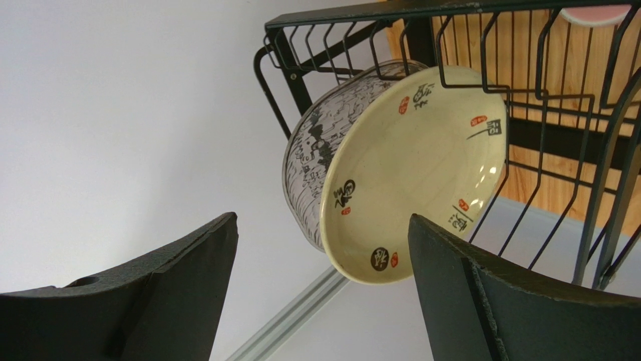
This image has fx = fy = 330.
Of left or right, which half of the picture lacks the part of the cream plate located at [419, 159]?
Left.

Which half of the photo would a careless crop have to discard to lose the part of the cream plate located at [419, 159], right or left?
Right.

